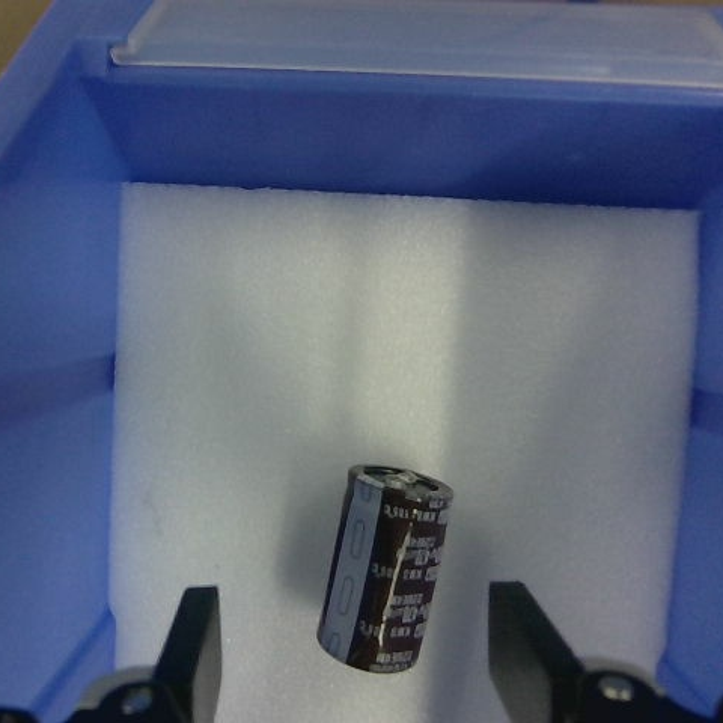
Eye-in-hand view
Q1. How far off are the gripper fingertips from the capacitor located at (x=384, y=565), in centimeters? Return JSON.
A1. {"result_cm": 3.4}

